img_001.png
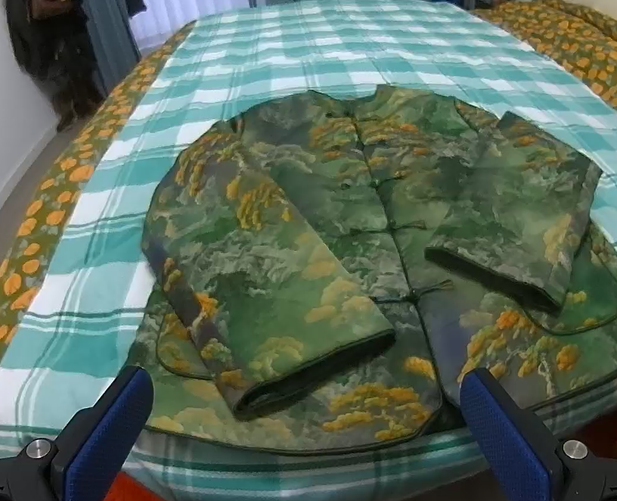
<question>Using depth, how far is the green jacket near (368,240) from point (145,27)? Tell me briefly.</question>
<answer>Approximately 3488 mm.</answer>
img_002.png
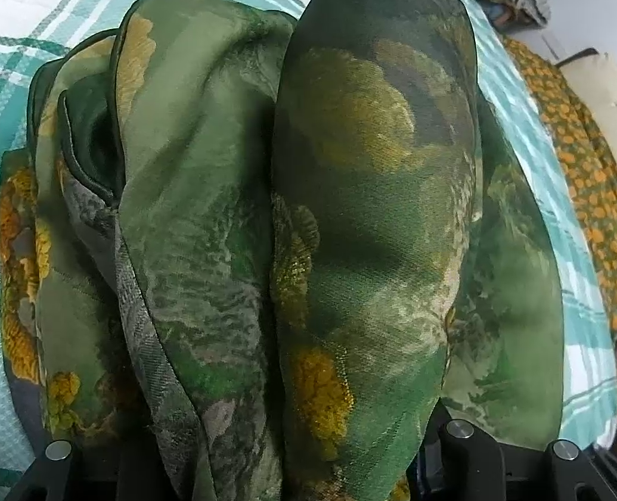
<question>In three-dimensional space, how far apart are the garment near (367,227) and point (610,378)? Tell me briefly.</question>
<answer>I get 1004 mm.</answer>
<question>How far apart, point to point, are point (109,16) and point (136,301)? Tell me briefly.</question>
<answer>About 169 mm apart.</answer>
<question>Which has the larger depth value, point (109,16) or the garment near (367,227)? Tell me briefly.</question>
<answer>Point (109,16) is further away.</answer>
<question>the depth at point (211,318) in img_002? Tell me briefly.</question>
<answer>It's roughly 66 mm from the lens.</answer>
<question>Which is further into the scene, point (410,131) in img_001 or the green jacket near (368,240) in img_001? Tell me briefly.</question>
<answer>Point (410,131) in img_001 lies farther out.</answer>
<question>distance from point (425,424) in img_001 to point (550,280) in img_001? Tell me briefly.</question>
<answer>Straight line: 180 mm.</answer>
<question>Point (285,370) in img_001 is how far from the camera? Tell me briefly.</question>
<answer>Looks like 259 mm.</answer>
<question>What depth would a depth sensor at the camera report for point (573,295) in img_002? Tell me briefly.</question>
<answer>Around 556 mm.</answer>
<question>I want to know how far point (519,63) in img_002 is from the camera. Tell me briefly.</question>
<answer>It's about 1265 mm away.</answer>
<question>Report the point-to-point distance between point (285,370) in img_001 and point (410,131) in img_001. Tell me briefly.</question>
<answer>443 mm</answer>
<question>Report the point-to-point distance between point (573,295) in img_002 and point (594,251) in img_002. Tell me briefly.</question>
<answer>Somewhere around 519 mm.</answer>
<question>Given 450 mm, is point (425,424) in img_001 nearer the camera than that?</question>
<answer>Yep.</answer>
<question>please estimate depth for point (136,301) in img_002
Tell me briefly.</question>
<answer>Roughly 63 mm from the viewpoint.</answer>
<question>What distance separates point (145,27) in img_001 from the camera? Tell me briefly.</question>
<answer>2720 mm from the camera.</answer>
